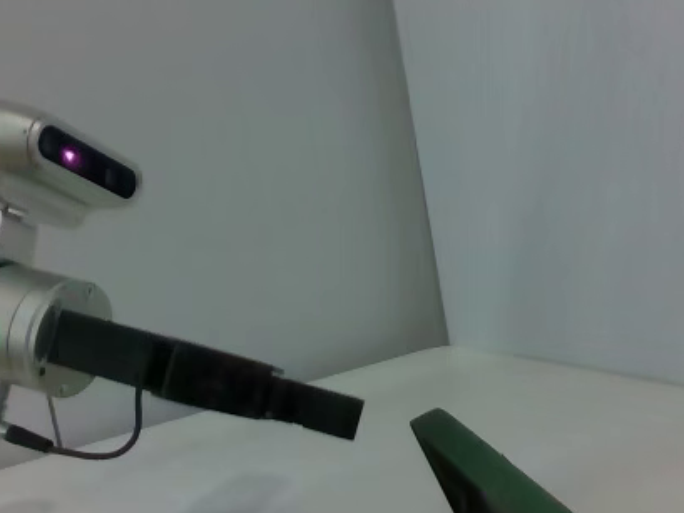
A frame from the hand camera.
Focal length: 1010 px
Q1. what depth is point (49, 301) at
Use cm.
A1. 39.8 cm

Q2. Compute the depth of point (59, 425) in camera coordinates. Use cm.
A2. 82.0 cm

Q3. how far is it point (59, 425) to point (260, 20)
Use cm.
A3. 38.2 cm

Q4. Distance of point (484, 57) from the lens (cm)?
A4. 83.5 cm

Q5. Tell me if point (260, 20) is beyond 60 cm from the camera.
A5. yep

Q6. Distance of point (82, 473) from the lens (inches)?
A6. 29.4 in

